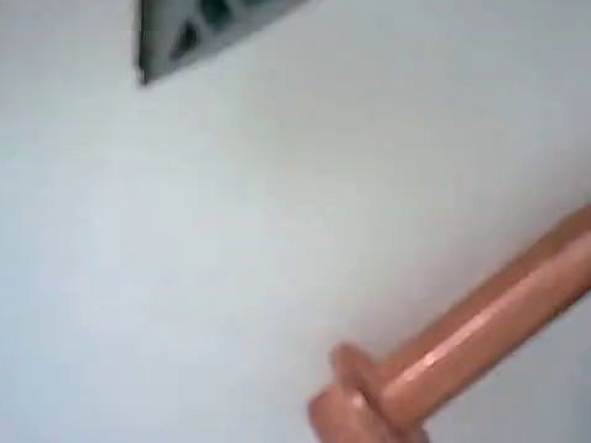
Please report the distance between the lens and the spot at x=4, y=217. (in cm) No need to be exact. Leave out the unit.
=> 19
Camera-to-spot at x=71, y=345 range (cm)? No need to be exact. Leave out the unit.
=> 17
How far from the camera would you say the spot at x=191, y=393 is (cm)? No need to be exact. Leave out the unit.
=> 16
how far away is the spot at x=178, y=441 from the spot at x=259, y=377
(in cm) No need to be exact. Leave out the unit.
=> 3
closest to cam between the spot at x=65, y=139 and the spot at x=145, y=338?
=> spot at x=145, y=338
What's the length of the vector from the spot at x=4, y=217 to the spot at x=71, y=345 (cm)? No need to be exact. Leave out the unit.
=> 5
